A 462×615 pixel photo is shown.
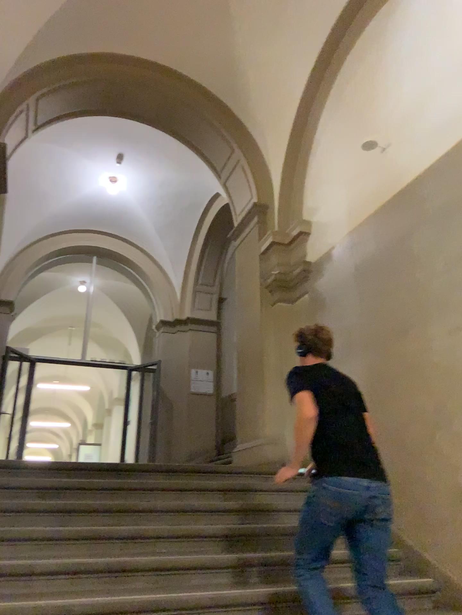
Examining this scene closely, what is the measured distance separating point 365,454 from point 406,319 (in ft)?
5.49

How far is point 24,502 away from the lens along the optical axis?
3514 millimetres

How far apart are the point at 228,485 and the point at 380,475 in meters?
2.12

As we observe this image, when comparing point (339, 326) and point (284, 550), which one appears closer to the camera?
point (284, 550)

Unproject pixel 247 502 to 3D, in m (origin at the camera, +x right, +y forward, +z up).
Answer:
(0.12, 3.96, -1.52)

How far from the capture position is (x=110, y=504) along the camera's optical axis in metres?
3.59

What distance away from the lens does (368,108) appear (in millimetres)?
4703

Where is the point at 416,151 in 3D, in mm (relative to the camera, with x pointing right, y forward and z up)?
(1431, 3980, 1202)

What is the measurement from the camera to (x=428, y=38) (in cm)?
403

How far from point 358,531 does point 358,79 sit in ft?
13.7

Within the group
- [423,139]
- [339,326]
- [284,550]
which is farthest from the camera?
[339,326]

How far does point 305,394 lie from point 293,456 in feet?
0.94

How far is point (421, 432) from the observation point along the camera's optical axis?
11.5 feet

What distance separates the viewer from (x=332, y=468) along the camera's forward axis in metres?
2.32

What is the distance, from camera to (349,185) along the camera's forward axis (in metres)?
4.85

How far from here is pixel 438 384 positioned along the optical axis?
3.34 m

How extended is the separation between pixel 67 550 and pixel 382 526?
183 cm

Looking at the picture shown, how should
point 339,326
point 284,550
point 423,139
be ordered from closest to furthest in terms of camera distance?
point 284,550
point 423,139
point 339,326

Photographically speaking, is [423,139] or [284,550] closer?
[284,550]

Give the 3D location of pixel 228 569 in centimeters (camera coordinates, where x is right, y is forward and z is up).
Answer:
(-2, 307, -158)

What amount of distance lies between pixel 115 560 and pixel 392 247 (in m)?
2.98

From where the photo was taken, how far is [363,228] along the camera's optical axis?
4574mm
